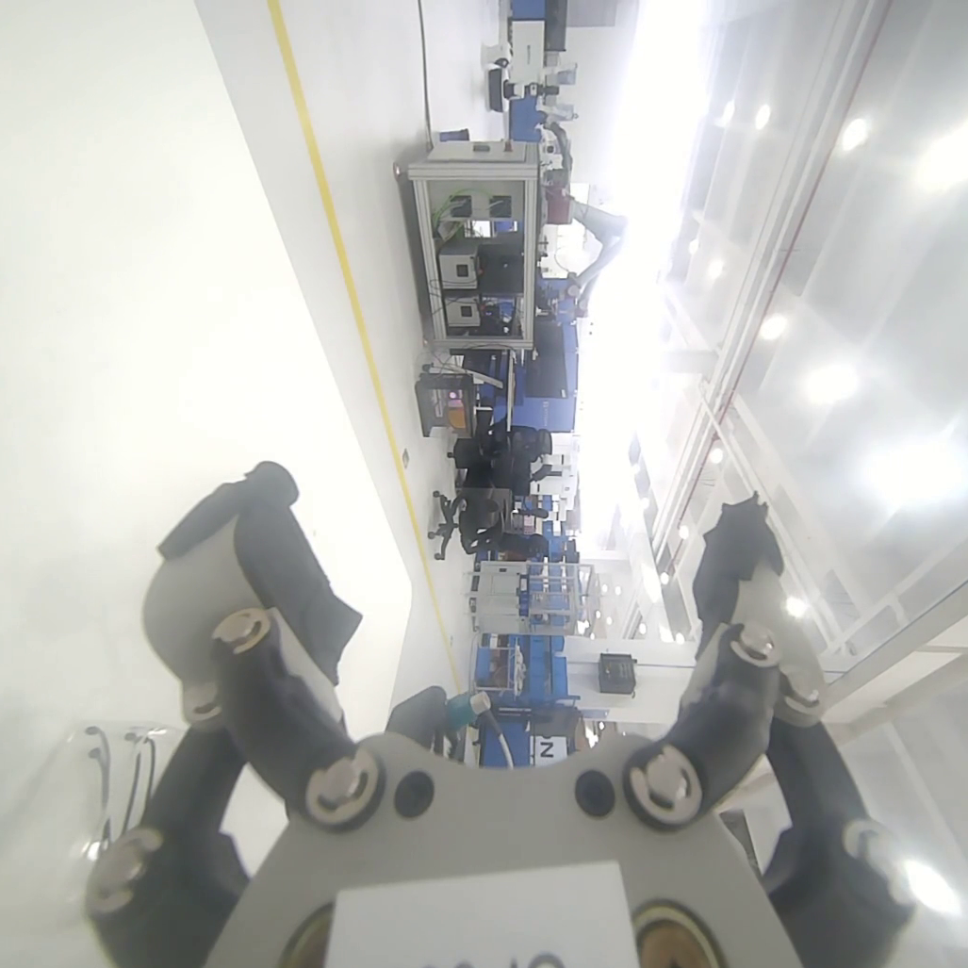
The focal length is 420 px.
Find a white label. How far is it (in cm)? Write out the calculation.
Pixel: (549, 931)
Endpoints: (332, 928), (631, 928)
Apparent size = 631 - 332 = 299 px
Actual size ≈ 3.8 cm
Distance from the camera = focal length * actual size / apparent size = 420 * 3.8 / 299 = 5.3 cm
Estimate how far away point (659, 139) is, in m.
5.752
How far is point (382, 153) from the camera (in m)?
2.341
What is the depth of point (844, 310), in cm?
424.7
